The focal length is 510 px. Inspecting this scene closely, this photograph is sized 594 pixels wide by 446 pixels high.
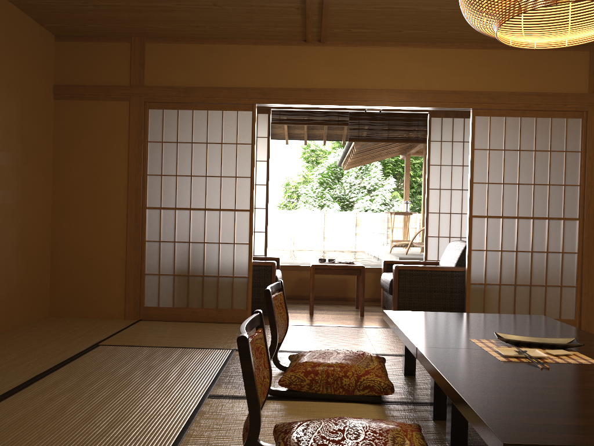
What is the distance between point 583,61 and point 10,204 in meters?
4.88

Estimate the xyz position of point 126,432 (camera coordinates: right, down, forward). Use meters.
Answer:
(-0.70, 0.82, 2.12)

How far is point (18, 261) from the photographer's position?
409cm

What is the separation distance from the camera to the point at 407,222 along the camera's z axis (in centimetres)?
1029

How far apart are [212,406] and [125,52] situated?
3395mm

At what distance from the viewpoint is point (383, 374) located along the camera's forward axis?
2610 mm

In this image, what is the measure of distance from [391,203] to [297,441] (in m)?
16.7

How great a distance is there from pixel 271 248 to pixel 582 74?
8.02 meters

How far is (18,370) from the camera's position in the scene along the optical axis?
9.70ft

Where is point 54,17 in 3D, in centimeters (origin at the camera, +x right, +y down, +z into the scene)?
(-195, -174, 414)

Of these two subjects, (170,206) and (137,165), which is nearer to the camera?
(137,165)

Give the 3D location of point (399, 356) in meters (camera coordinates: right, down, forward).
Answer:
(0.70, 0.84, 3.50)

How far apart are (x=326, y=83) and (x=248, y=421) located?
3.48m

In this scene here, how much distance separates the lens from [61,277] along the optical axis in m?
4.59

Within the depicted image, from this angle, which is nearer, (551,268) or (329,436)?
(329,436)

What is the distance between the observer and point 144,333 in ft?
13.2

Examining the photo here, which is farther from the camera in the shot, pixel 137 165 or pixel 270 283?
pixel 270 283

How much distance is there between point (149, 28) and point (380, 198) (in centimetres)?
1338

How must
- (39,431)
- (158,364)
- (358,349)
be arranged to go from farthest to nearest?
(358,349) → (158,364) → (39,431)

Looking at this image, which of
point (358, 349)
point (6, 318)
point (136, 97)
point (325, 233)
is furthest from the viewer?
point (325, 233)

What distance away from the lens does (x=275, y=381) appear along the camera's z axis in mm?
2869

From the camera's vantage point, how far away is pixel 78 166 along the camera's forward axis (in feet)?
15.0

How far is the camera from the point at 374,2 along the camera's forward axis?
3719 millimetres
